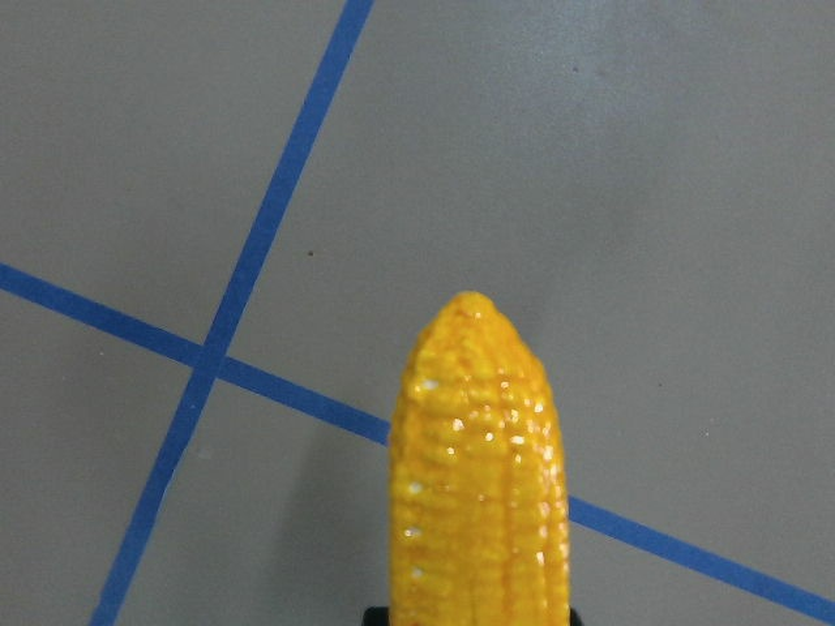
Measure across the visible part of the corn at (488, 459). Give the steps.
Physical size ≈ 3.8 cm
Edge pixels: (390, 459), (562, 459)
Size in the image = 562 - 390 = 172 px
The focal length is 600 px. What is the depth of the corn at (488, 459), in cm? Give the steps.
Depth = focal length × physical size / size in the image = 600 × 3.8 / 172 = 13.3 cm
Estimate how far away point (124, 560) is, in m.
0.254
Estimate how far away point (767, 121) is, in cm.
24.7
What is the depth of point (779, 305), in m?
0.254
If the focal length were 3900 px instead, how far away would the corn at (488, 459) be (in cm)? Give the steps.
Depth = focal length × physical size / size in the image = 3900 × 3.8 / 172 = 86.2 cm
